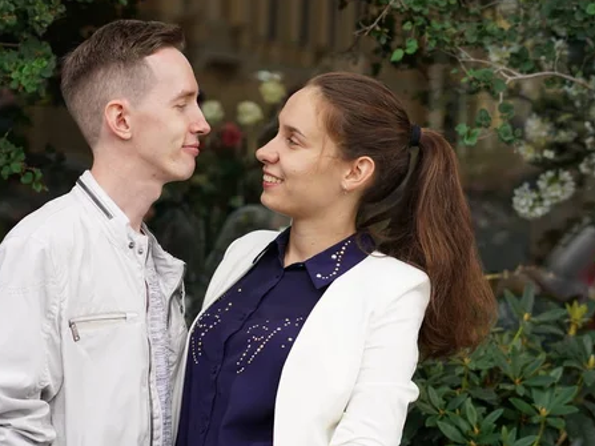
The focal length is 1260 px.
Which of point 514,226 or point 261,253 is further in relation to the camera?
point 514,226

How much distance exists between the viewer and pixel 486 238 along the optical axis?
5.42 metres

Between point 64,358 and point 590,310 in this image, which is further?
point 590,310

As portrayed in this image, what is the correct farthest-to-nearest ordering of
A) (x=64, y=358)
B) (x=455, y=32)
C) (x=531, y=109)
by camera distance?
1. (x=531, y=109)
2. (x=455, y=32)
3. (x=64, y=358)

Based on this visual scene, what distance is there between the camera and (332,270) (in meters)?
2.80

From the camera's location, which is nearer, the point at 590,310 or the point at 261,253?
the point at 261,253

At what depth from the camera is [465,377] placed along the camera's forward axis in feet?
14.2

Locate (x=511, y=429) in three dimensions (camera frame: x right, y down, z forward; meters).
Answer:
(0.71, 0.68, 4.17)

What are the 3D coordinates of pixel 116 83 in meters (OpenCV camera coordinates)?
(-0.39, -0.30, 2.72)

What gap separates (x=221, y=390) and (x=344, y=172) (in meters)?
0.56

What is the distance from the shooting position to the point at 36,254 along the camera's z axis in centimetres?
248

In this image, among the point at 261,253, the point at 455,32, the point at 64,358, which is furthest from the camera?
the point at 455,32

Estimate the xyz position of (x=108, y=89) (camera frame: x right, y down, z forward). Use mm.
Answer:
(-410, -289, 2722)

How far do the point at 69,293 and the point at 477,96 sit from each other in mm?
3045

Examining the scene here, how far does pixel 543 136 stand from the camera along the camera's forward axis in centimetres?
531

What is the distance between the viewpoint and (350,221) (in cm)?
292

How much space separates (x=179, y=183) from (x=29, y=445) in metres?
2.98

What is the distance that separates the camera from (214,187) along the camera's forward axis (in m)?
5.44

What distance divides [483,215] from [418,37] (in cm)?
109

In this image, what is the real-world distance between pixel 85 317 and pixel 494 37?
7.89 feet

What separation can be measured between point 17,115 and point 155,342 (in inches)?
103

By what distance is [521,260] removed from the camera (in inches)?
212

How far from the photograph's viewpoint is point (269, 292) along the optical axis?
287 cm
